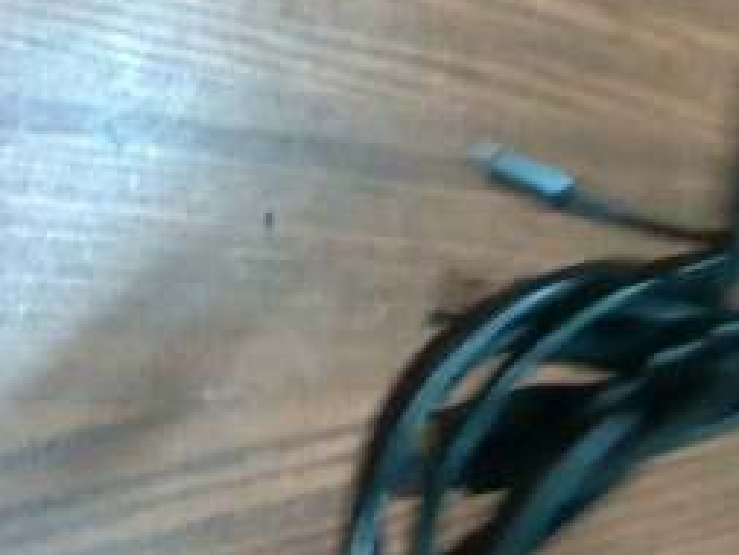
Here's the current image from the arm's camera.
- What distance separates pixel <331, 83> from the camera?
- ~340 millimetres
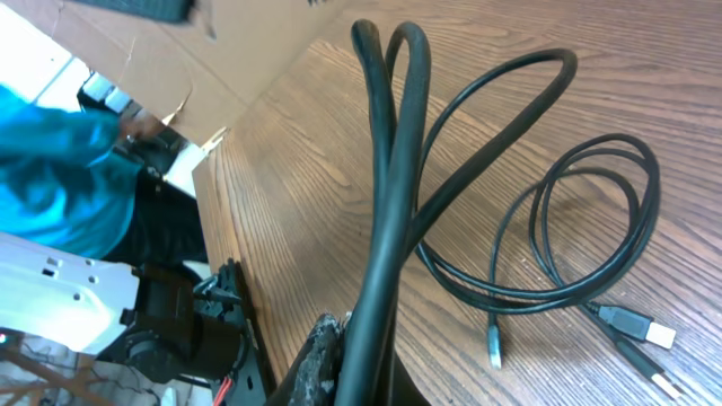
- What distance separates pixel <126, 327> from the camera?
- ~311 millimetres
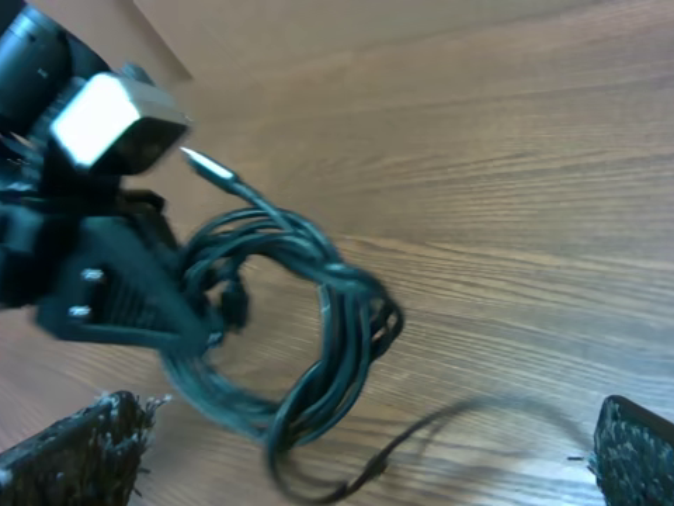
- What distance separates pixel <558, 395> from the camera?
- ~310 millimetres
